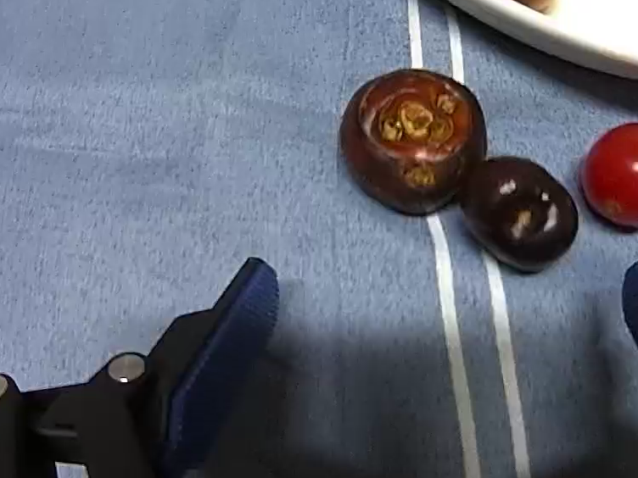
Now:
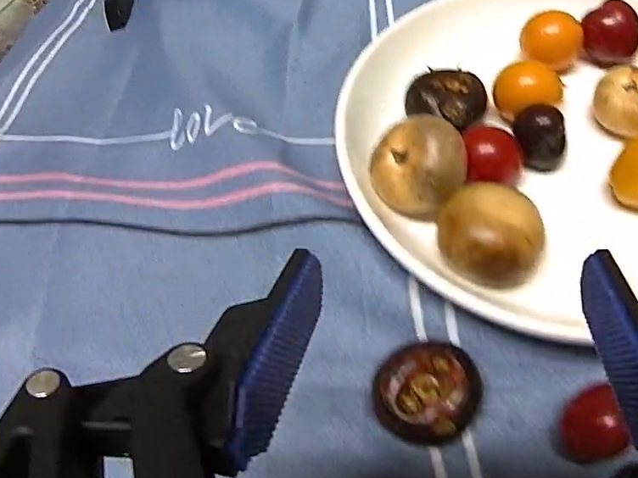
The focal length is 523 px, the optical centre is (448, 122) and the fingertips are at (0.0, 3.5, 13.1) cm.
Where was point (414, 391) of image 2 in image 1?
[403, 123]
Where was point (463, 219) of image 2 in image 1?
out of view
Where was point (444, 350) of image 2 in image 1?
[442, 82]
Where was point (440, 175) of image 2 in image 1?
out of view
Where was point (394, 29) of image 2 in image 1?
out of view
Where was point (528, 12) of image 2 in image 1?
out of view
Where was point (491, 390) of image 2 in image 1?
[498, 132]
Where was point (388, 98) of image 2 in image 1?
out of view
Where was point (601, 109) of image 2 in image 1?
out of view
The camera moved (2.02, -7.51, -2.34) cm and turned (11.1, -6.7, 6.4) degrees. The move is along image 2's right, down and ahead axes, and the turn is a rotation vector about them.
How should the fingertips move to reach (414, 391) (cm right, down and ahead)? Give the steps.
In image 1: (403, 123)
Lens distortion: too large to triangulate
Depth by eye: about 16.8 cm
Right of the camera: about -1.2 cm
Down from the camera: about 9.6 cm
Offset = (right, down, depth) - fingertips = (-1.2, 9.6, 16.8) - (0.0, 3.5, 13.1) = (-1.2, 6.1, 3.7) cm
Between the fingers? no
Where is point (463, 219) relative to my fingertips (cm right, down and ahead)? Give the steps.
In image 1: out of view, so can't triangulate
Depth by eye: about 20.4 cm
Right of the camera = (x - centre x) * depth / focal length = (463 - 448) * 20.4 / 523 = 0.6 cm
Down from the camera = (y - centre y) * depth / focal length = (219 - 122) * 20.4 / 523 = 3.8 cm
Offset = (right, down, depth) - fingertips = (0.6, 3.8, 20.4) - (0.0, 3.5, 13.1) = (0.6, 0.3, 7.3) cm
Between the fingers? no
